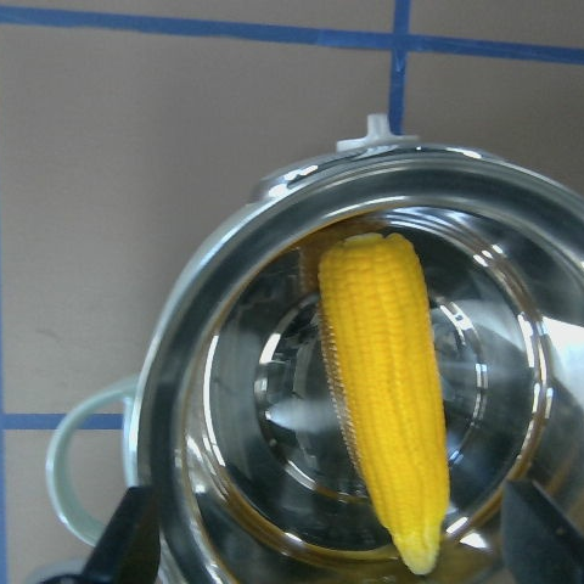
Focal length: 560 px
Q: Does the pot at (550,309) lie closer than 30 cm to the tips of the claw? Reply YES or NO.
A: YES
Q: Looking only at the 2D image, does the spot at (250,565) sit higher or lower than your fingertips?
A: lower
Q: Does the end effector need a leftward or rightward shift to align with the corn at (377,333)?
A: right
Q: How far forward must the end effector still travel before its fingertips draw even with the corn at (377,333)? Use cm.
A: 10.2
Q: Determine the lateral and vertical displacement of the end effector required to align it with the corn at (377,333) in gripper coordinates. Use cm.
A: right: 3.2; up: 2.9
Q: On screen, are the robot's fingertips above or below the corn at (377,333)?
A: below
